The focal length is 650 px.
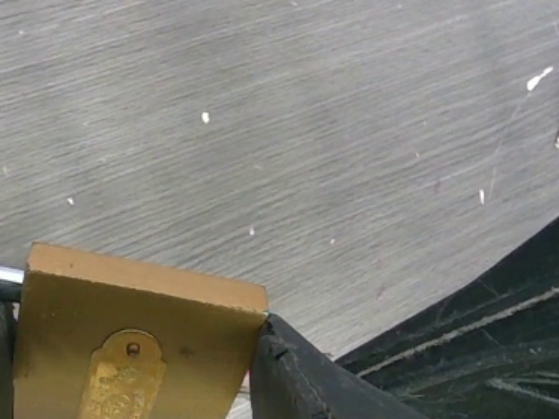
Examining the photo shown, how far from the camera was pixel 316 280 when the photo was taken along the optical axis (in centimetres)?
35.5

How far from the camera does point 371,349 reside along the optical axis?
0.15m

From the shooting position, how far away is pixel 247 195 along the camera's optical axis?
33.6cm

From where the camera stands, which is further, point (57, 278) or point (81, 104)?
point (81, 104)

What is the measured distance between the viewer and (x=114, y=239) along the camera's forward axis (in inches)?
11.71

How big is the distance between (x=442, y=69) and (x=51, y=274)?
33.3 cm

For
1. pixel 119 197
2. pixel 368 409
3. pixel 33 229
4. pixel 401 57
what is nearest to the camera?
pixel 368 409

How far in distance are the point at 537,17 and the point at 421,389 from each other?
0.37m

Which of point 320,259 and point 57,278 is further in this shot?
point 320,259

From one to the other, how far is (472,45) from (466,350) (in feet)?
1.04

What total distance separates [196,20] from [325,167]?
103 millimetres

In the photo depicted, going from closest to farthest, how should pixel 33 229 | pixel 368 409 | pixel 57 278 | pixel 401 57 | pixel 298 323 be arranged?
pixel 368 409 < pixel 57 278 < pixel 33 229 < pixel 298 323 < pixel 401 57

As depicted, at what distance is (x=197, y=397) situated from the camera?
141 mm

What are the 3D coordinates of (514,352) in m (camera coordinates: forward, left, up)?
(0.136, -0.045, -0.028)

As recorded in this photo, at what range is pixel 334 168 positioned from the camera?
0.36 m

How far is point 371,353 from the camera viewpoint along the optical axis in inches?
6.04

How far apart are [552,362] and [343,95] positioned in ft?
0.83

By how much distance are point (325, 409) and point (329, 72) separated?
29.4 centimetres

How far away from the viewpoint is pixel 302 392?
3.91 inches

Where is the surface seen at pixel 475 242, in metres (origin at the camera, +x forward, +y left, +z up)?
(0.415, -0.114, -0.021)

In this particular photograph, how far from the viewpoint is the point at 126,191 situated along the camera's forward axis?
0.30 meters

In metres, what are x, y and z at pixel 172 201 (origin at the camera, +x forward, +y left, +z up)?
(0.314, 0.053, 0.004)

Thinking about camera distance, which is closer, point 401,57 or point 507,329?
point 507,329
